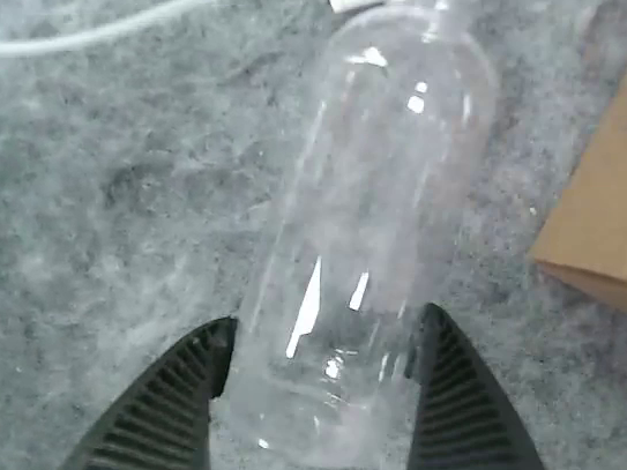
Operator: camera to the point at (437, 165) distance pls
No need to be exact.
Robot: 0.13 metres
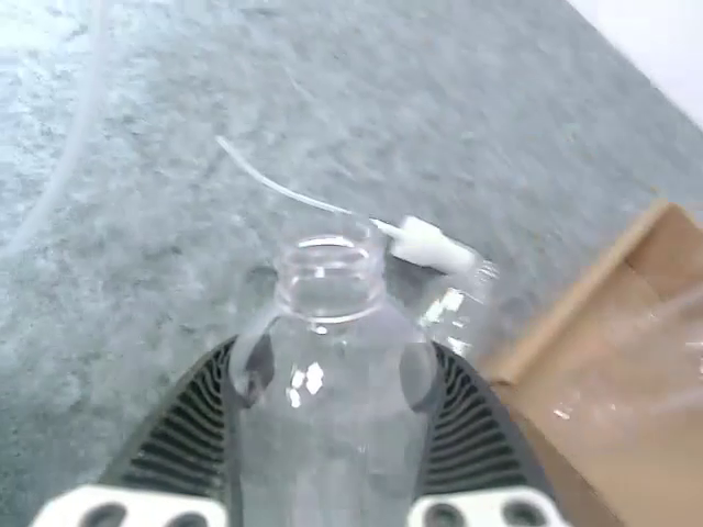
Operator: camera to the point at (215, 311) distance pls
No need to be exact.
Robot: 0.23 metres
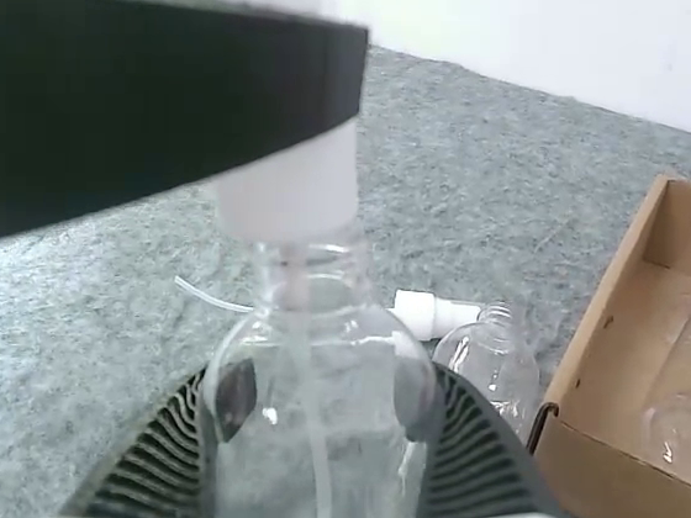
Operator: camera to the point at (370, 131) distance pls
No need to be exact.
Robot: 0.40 metres
